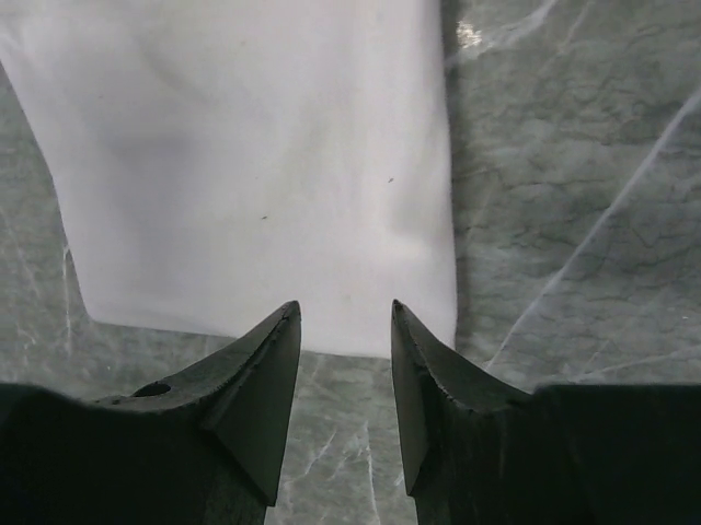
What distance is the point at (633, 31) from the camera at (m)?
0.141m
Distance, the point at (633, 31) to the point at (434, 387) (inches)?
5.6in
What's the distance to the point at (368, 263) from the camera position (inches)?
7.9in
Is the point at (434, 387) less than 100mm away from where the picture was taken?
Yes
